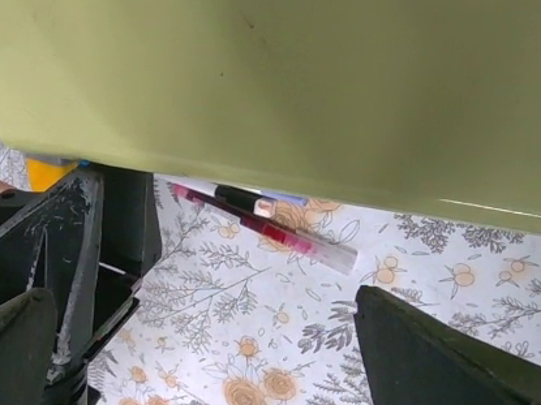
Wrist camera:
Question: Which one's nearer, the surface at (350, 155) or the surface at (145, 248)?
Answer: The surface at (350, 155)

Question: For this image, is the surface at (292, 193) less than 10 centimetres away from the camera? True or false?
Answer: False

Question: Depth ordering question: the surface at (192, 348) in front of the surface at (59, 90) relative to the camera? True or false?
Answer: False

Question: What distance separates the surface at (353, 133) from the camera?
Answer: About 15.6 centimetres

Question: Give an estimate of the distance between the surface at (145, 248) and the surface at (353, 133).
Answer: About 14.7 centimetres

